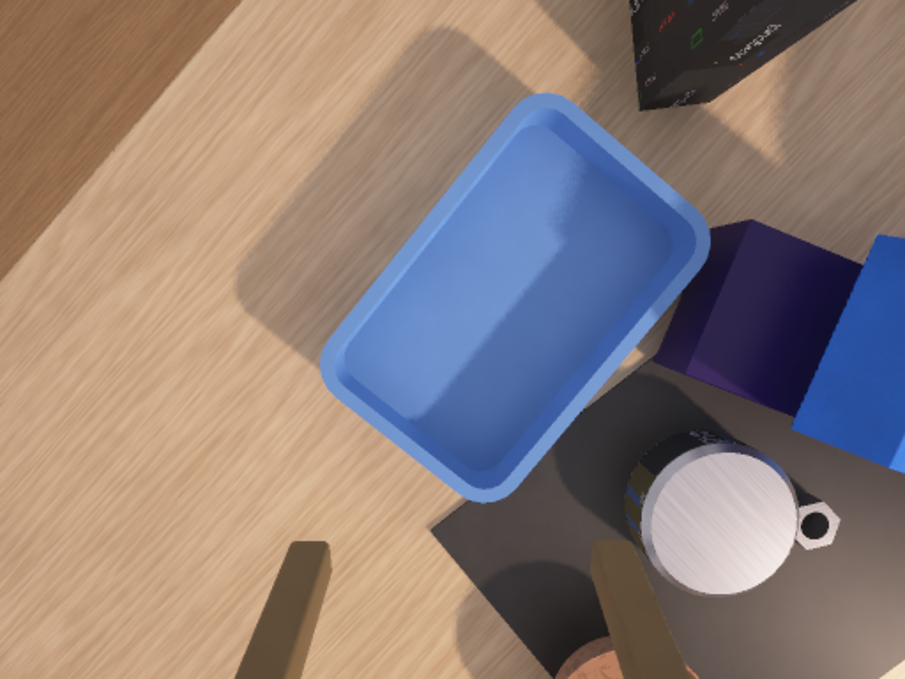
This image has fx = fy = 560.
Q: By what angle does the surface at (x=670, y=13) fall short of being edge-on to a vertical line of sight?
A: 0°.
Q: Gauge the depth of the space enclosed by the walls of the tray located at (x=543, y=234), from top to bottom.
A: 29 mm.
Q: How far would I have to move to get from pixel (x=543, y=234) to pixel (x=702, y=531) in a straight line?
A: 178 mm.
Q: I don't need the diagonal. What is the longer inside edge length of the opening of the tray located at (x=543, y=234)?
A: 173 mm.
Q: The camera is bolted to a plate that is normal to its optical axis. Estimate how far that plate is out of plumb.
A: 85°.
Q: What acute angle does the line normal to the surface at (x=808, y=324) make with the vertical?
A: 0°.
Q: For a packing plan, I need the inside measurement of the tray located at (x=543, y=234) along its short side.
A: 109 mm.
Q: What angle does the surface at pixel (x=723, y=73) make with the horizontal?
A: 90°.
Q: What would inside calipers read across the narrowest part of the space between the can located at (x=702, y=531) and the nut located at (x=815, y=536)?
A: 8 mm.
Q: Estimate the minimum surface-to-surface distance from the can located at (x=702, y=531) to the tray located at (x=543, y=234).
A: 55 mm.
